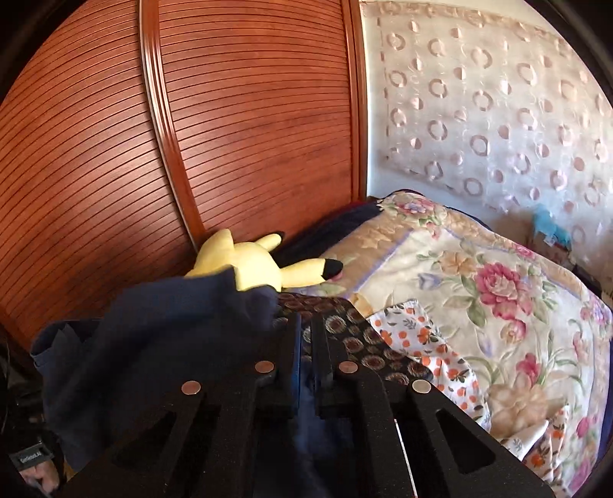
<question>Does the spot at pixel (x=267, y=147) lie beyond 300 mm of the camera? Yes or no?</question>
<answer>Yes</answer>
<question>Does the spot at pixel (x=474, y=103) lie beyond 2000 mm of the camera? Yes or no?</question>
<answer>No</answer>
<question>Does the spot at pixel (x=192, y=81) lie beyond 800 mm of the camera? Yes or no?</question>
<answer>No</answer>
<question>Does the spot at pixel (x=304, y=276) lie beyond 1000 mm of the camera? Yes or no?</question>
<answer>No</answer>
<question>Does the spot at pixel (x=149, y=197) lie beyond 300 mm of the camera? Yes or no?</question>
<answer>Yes</answer>
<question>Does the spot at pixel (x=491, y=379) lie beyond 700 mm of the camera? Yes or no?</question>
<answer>No</answer>
